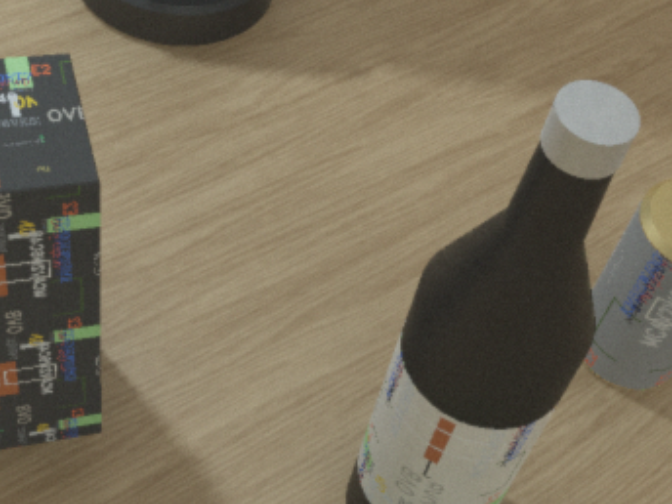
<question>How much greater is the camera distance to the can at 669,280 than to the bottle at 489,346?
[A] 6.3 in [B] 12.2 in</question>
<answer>[A]</answer>
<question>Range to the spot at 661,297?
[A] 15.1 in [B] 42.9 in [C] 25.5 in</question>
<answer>[C]</answer>
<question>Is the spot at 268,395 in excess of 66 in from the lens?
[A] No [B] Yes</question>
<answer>[A]</answer>
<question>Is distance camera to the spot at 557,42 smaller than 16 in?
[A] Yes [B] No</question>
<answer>[B]</answer>
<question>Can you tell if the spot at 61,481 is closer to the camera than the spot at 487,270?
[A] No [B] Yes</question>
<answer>[A]</answer>
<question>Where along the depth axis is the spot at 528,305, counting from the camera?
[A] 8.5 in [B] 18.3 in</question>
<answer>[B]</answer>
